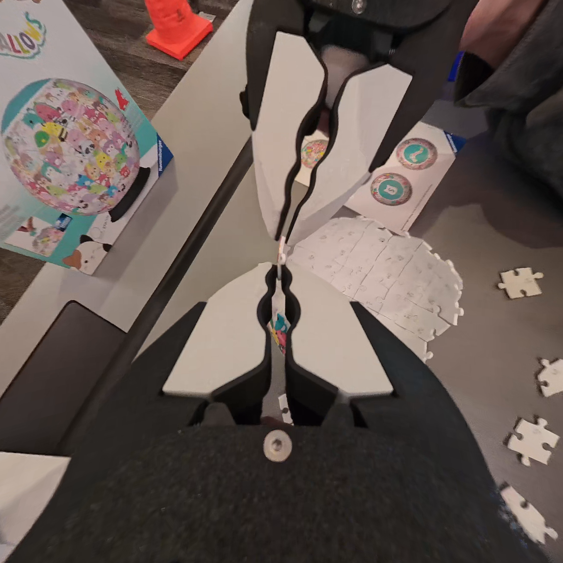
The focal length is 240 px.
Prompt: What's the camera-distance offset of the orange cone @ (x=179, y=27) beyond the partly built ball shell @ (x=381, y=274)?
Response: By about 1102 mm.

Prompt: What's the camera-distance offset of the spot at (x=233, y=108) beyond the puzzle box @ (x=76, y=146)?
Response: By about 112 mm.

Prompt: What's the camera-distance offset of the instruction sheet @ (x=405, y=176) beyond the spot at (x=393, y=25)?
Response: By about 179 mm.

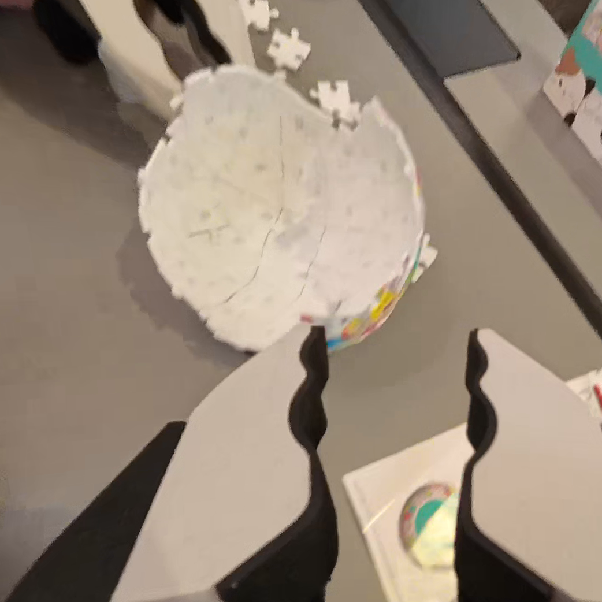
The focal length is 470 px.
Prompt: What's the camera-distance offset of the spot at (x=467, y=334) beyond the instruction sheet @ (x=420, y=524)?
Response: By about 57 mm.

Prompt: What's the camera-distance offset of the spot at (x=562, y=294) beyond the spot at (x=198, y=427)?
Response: By about 215 mm.

